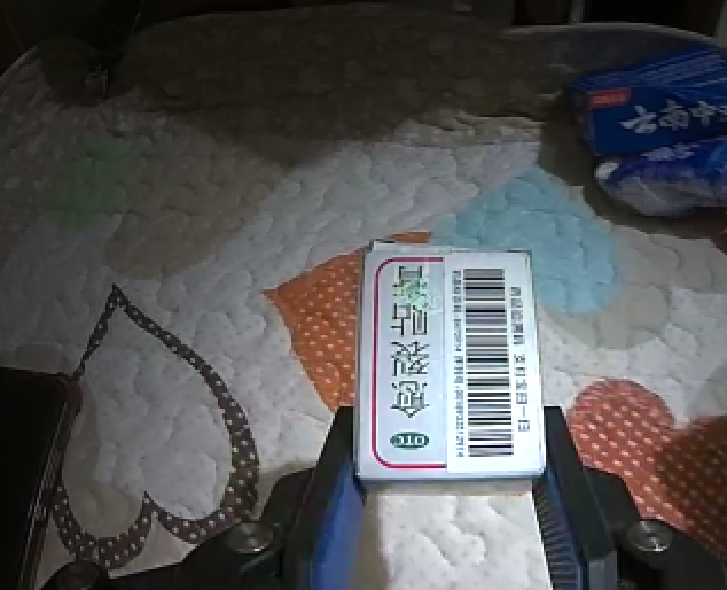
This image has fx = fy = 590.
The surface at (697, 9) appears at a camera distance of 0.264 m.
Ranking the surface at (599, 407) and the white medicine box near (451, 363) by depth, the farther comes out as the surface at (599, 407).
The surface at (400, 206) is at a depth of 0.292 m.
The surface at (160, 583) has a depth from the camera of 0.079 m.
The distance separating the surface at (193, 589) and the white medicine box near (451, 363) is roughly 0.065 m.
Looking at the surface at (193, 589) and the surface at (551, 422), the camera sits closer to the surface at (193, 589).
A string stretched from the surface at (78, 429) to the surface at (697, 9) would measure 0.384 m.
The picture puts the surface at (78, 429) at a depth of 0.240 m.
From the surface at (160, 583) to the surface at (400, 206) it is 0.236 m.
